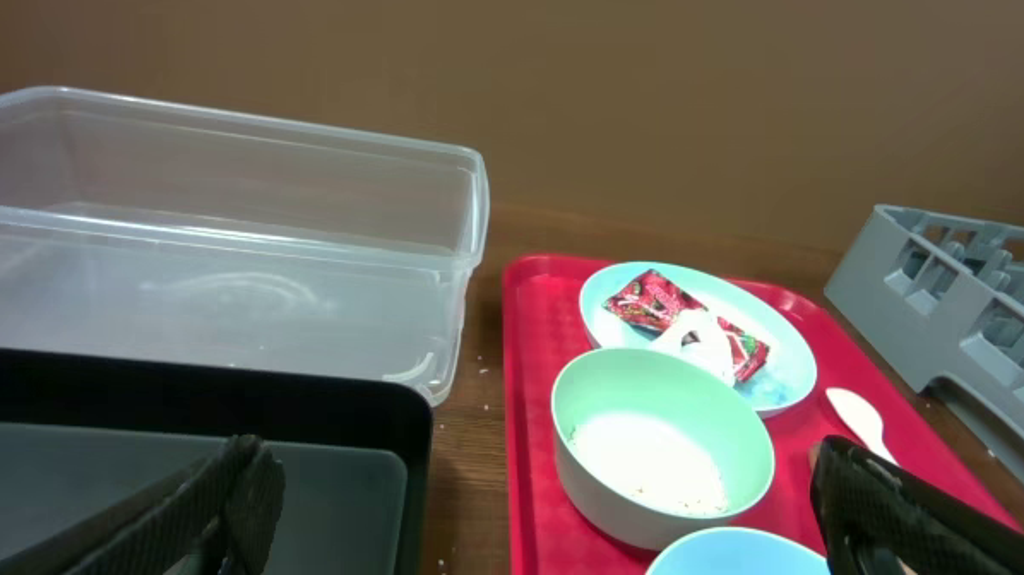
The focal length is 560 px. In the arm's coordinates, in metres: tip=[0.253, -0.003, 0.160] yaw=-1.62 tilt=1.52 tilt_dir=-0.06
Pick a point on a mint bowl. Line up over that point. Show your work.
Mint bowl: at (663, 447)
Spot straight below the gripper: below the image
Gap right in the image: about 0.104 m
Gap up in the image: about 0.173 m
Image right, in the arm's axes = (cos(yaw), sin(yaw)) = (cos(-1.62), sin(-1.62)) = (-0.049, -0.999)
Image up, in the arm's axes = (-sin(yaw), cos(yaw)) = (0.999, -0.049)
Move = gap right * image right + gap up * image up = 0.104 * (-0.049, -0.999) + 0.173 * (0.999, -0.049) = (0.168, -0.112) m
New position = tip + move = (0.253, -0.003) + (0.168, -0.112) = (0.421, -0.115) m
Length of the move = sqrt(0.168^2 + (-0.112)^2) = 0.202 m
Lined up already (within 0.02 m)? 0.202 >= 0.02, so no
